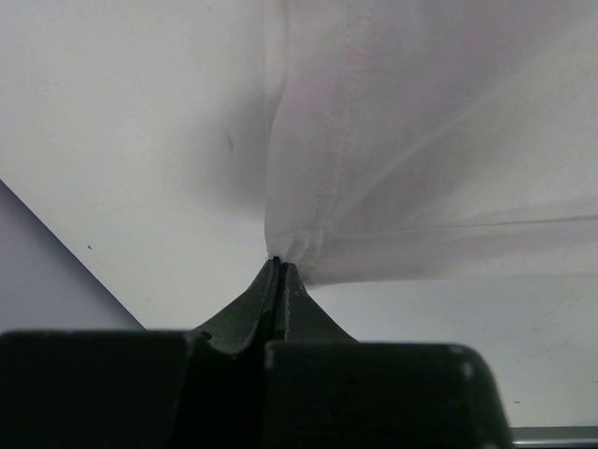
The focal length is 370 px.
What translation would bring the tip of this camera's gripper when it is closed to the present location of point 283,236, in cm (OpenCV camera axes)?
(0.0, -1.4, 1.2)

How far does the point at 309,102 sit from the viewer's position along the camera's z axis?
0.130m

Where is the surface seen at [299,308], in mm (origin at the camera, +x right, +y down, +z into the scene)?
(0, 21, 96)

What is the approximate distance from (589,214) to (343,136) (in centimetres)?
10.2

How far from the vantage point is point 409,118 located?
0.127m

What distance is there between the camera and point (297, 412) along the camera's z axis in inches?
1.18

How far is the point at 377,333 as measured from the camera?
0.680 feet

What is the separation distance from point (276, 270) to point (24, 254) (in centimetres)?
15.0

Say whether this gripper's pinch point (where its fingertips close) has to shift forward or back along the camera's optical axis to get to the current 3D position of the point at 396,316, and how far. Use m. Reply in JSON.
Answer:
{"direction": "forward", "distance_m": 0.047}

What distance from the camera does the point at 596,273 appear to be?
0.159 metres

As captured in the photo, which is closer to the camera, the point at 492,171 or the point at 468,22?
the point at 468,22

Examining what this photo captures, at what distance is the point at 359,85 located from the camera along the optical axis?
0.123 m

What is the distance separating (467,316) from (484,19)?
0.455ft

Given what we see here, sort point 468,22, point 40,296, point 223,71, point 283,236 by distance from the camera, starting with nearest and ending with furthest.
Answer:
point 468,22, point 223,71, point 283,236, point 40,296

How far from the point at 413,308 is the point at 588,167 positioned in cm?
9.8

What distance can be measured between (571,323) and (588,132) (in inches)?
4.13

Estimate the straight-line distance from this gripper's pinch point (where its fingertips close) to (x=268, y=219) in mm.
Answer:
27

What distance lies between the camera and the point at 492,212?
0.478 ft

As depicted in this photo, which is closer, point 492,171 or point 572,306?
point 492,171

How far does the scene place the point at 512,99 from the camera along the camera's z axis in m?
0.121

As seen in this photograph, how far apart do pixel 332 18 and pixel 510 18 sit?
0.053 meters

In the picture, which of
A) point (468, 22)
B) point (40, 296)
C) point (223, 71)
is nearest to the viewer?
point (468, 22)

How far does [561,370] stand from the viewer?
20.4cm

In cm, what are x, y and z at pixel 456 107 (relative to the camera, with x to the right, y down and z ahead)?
(5.4, -4.1, 12.3)

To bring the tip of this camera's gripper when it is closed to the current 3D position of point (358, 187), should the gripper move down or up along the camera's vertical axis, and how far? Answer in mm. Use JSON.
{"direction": "up", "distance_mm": 33}

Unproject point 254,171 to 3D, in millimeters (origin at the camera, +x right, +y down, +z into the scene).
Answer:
(-18, -23, 154)
